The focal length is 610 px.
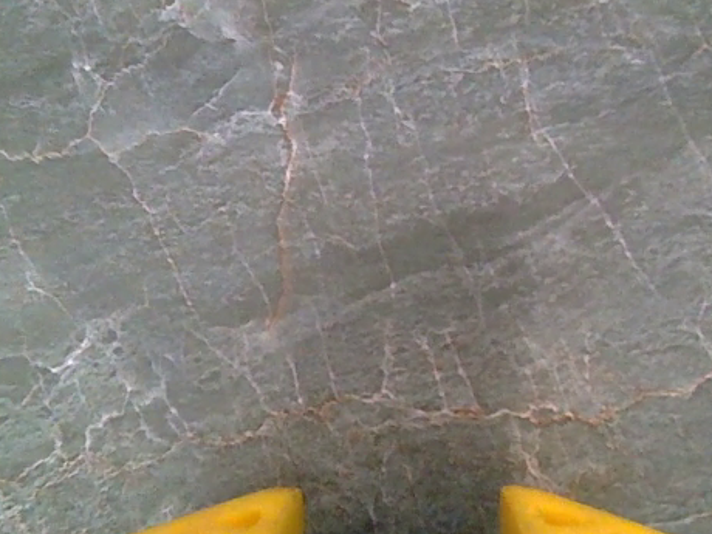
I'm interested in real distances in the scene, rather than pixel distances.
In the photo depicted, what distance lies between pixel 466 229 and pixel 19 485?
3.39 inches

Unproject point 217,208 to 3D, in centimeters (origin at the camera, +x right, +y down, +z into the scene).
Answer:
(-2.2, -0.9, 10.0)

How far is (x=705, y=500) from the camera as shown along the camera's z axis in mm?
89

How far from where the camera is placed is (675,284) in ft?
0.29

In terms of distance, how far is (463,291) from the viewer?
0.310ft

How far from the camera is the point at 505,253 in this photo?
0.09 metres

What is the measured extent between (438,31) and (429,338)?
0.05 meters

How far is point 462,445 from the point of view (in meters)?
0.09

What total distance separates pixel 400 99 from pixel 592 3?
0.03 m

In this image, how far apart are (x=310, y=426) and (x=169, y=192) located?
0.145ft

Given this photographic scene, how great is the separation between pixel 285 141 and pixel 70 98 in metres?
0.04

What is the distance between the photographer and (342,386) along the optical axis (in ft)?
0.32

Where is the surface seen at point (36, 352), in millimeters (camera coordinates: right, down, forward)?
(-53, 14, 104)

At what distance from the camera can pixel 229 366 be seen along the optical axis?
0.10 m

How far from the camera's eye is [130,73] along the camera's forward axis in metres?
0.10

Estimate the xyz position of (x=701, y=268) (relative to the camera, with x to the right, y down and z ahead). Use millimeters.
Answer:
(53, 0, 89)

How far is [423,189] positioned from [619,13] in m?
0.04

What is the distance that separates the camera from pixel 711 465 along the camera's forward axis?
0.292 feet
